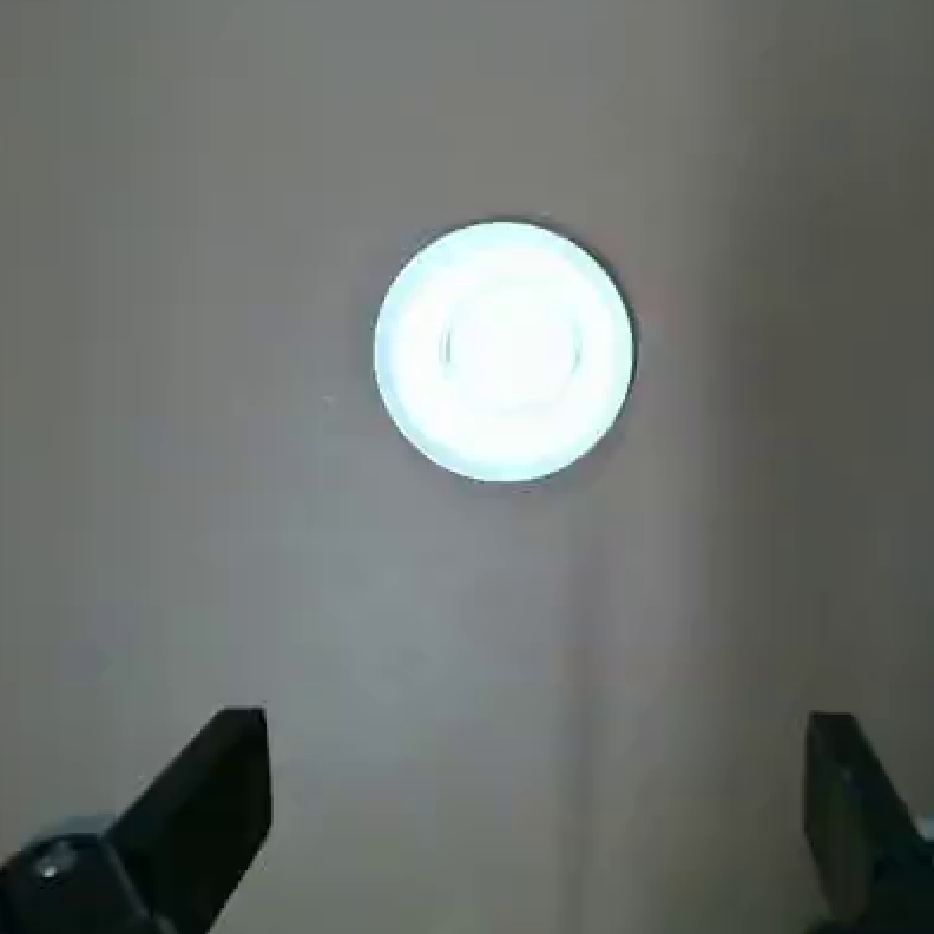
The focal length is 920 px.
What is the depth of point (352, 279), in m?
0.67
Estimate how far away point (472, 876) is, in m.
0.70
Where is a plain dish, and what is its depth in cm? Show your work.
Position in the image: (505, 352)
Opposite edges: (373, 351), (635, 351)
Apparent size = 635 - 373 = 262 px
Physical size ~ 19.0 cm
Distance from the camera = focal length * physical size / apparent size = 920 * 19.0 / 262 = 66.7 cm
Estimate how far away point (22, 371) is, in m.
0.67
